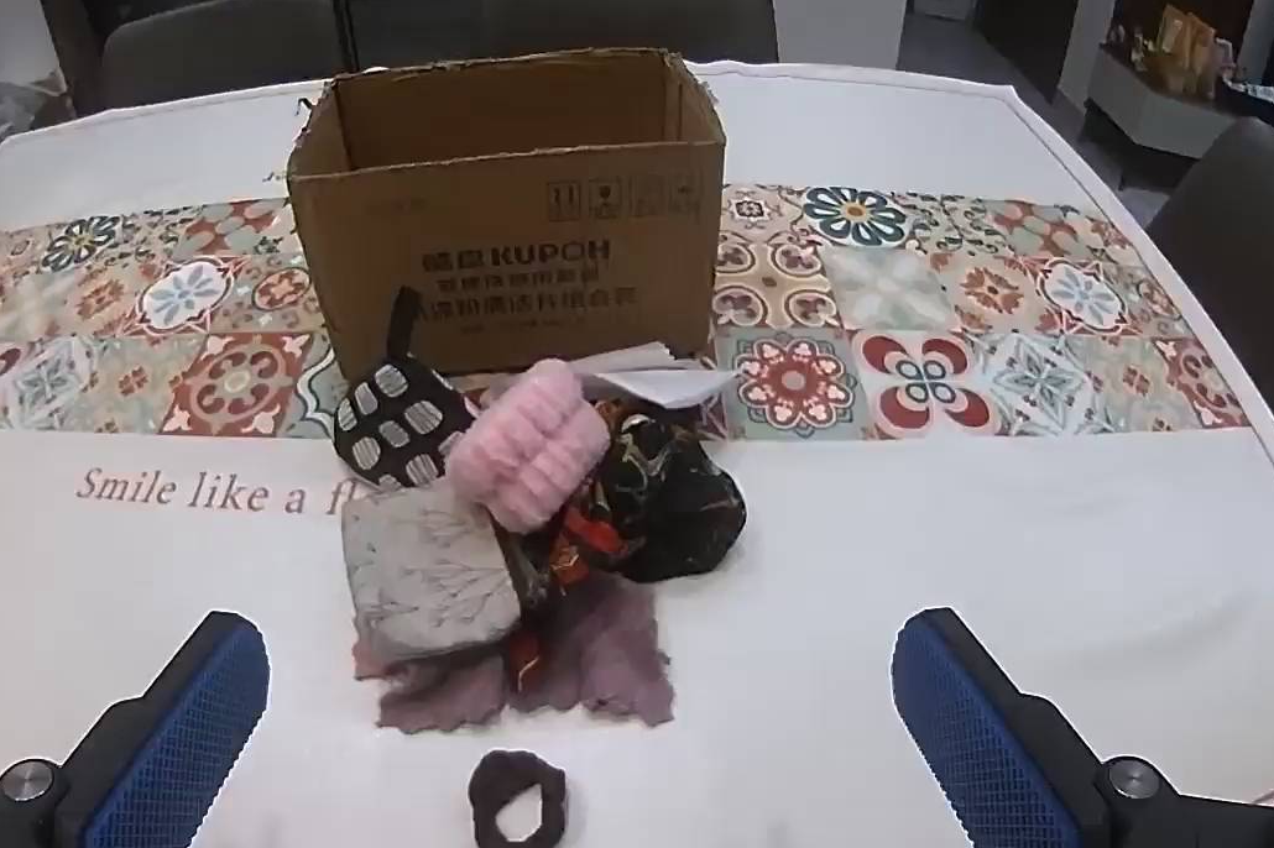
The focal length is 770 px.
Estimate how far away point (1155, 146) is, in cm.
192.2
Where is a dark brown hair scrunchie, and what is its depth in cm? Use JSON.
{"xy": [504, 773], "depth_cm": 29.9}
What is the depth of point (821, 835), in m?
0.279
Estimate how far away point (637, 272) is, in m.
0.429
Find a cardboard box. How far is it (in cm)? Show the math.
Position in the image: (544, 198)
Edge pixels: (299, 231), (719, 195)
Apparent size = sqrt((719 - 299)**2 + (231 - 195)**2) = 422 px
Physical size ~ 22.9 cm
Distance = focal length * physical size / apparent size = 770 * 22.9 / 422 = 41.8 cm
